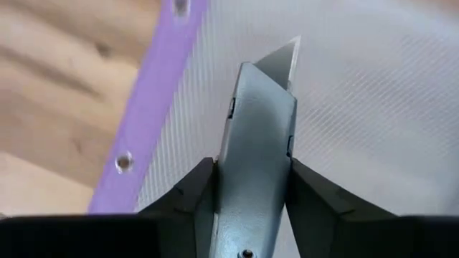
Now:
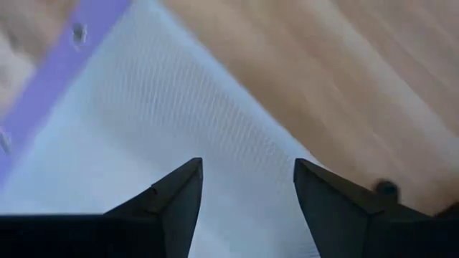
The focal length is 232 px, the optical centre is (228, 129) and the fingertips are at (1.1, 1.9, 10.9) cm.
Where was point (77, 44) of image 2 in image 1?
[179, 17]
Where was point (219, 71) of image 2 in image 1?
out of view
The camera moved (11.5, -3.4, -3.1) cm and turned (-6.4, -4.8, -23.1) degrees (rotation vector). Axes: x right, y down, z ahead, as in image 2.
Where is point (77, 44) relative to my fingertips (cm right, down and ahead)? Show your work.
Same point in image 1: (179, 17)
Lens distortion: small
Corrected for the turn = (179, 17) rotated by (6.4, 4.8, 23.1) degrees = (252, -23)
Disparity in x = 252 - 77 = 175 px
Pixels from centre = 252 - 228 = 24 px
Depth = (focal length × move right - pixels from centre × move ahead) / disparity = (232 × 11.5 - 24 × (-3.1)) / 175 = (2668 - (-74.4)) / 175 = 2742.4 / 175 = 15.7 cm
Right of the camera ≈ -10.4 cm
Down from the camera ≈ -5.8 cm
Offset = (right, down, depth) - fingertips = (-10.4, -5.8, 15.7) - (1.1, 1.9, 10.9) = (-11.5, -7.7, 4.8) cm
Between the fingers? no
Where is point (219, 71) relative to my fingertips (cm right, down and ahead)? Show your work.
Same point in image 1: out of view, so can't triangulate
Depth by eye ≈ 15.2 cm
Right of the camera = (x - centre x) × depth / focal length = (219 - 228) × 15.2 / 232 = -0.6 cm
Down from the camera = (y - centre y) × depth / focal length = (71 - 129) × 15.2 / 232 = -3.8 cm
Offset = (right, down, depth) - fingertips = (-0.6, -3.8, 15.2) - (1.1, 1.9, 10.9) = (-1.7, -5.7, 4.3) cm
Between the fingers? no
